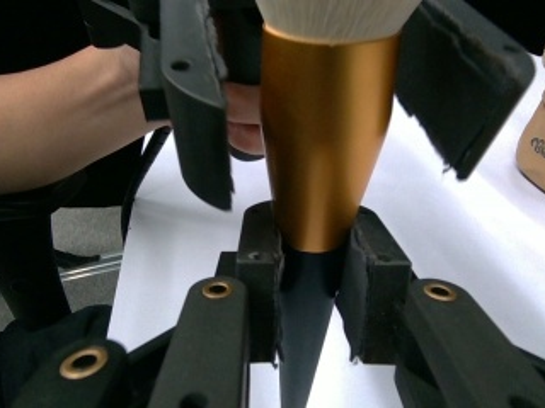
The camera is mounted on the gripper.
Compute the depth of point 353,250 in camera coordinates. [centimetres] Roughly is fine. Around 8cm.
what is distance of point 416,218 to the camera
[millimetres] Somewhere near 272mm.
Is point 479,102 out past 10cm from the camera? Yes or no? No.
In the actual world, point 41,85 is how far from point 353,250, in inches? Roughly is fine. I get 11in.
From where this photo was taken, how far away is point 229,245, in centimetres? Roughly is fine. Approximately 28cm.
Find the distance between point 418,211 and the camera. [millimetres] 277mm.
